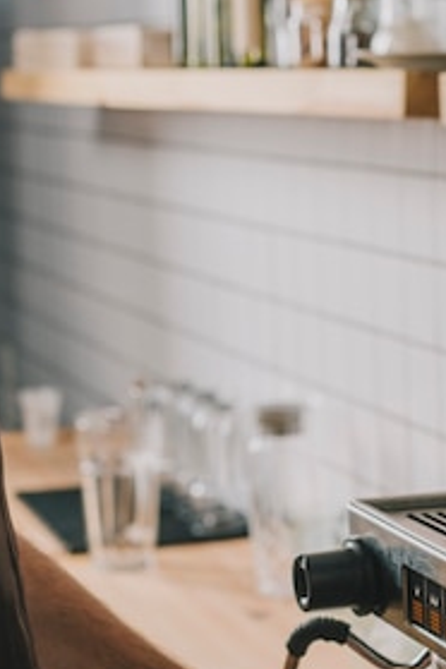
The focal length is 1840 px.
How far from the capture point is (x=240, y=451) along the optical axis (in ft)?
9.30

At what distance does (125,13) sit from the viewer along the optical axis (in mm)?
3457

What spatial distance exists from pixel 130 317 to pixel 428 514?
2330 millimetres

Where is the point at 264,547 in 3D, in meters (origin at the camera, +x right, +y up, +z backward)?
(0.06, -0.30, -2.55)

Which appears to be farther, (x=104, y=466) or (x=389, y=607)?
(x=104, y=466)

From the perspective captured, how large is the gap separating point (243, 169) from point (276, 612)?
0.78m

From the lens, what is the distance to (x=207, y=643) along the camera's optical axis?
2.32m

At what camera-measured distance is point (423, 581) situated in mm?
1142

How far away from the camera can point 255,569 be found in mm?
2594

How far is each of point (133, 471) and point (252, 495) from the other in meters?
0.20

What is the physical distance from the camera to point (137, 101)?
2.76 metres

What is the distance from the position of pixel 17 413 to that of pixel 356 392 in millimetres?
2043

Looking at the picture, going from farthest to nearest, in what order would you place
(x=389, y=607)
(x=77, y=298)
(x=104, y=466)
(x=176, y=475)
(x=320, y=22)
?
(x=77, y=298) → (x=176, y=475) → (x=104, y=466) → (x=320, y=22) → (x=389, y=607)

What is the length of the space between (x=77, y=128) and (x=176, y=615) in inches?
63.6

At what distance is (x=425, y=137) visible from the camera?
2262 mm

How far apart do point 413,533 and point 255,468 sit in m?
1.40

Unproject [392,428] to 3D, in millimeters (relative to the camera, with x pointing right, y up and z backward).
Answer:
(224, -124, -2432)

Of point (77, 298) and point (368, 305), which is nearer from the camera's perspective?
point (368, 305)

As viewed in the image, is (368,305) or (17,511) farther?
(17,511)

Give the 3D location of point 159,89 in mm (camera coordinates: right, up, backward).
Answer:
(-92, 354, -2653)

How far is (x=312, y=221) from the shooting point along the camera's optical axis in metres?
2.64

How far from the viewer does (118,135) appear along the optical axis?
356 centimetres

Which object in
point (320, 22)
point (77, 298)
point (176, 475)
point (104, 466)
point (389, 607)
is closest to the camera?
point (389, 607)
